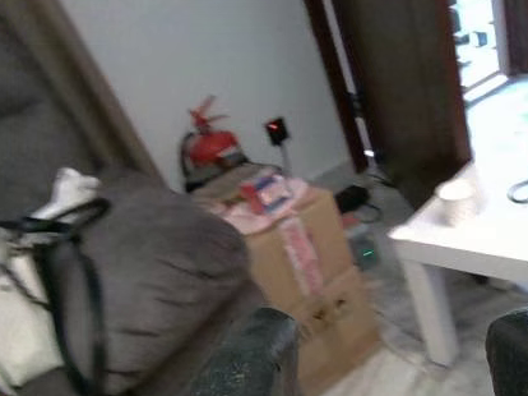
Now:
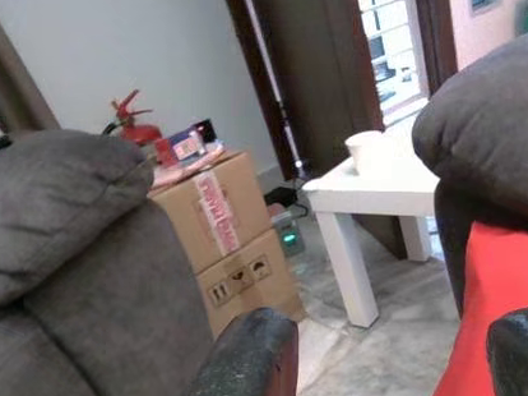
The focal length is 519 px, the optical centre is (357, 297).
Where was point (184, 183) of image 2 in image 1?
[270, 231]
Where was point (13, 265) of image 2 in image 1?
[125, 365]
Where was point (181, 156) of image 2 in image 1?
[267, 202]
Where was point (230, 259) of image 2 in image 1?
[312, 300]
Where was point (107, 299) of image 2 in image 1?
hidden
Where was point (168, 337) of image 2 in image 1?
out of view
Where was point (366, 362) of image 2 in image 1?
out of view
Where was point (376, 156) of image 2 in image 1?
[469, 209]
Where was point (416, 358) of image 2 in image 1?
out of view
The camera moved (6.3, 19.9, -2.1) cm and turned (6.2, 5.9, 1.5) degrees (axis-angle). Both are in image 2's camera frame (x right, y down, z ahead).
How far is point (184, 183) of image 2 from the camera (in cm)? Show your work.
Match in image 1: (270, 231)
Lens distortion: small
Without the rotation = (270, 231) rotated by (-6.2, -5.9, -1.5) degrees = (214, 290)
Shift in y = 290 - 183 = 107 px
Pixels from centre = 290 - 297 = -7 px
Depth = (focal length · move down - pixels from centre · move ahead) / shift = (519 · 19.9 - (-7) · (-2.1)) / 107 = (10328.1 - 14.7) / 107 = 10313.4 / 107 = 96.4 cm
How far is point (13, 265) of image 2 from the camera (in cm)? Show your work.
Match in image 1: (125, 365)
Lens distortion: small
Without the rotation = (125, 365) rotated by (-6.2, -5.9, -1.5) degrees = (54, 436)
Shift in y = 436 - 265 = 171 px
Pixels from centre = 436 - 297 = 139 px
Depth = (focal length · move down - pixels from centre · move ahead) / shift = (519 · 19.9 - 139 · (-2.1)) / 171 = (10328.1 - (-291.9)) / 171 = 10620 / 171 = 62.1 cm
